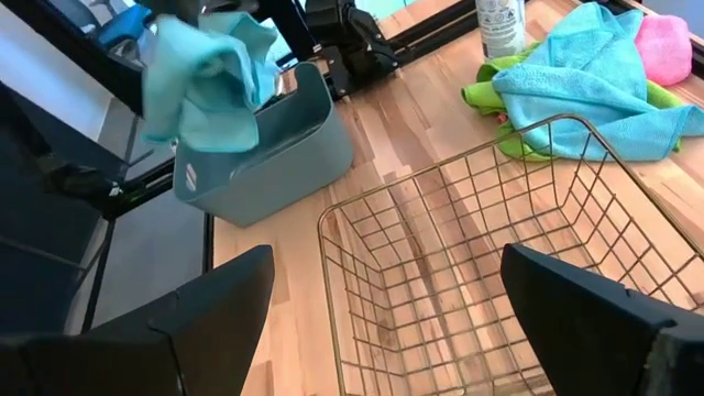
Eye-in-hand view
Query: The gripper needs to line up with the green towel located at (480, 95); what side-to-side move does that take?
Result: I'd say 0.154 m to the right.
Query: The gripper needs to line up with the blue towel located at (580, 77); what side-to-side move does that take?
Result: I'd say 0.256 m to the right.
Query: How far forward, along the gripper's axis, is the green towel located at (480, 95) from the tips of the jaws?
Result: 0.410 m in the pointing direction.
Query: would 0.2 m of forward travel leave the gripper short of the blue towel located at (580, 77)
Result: yes
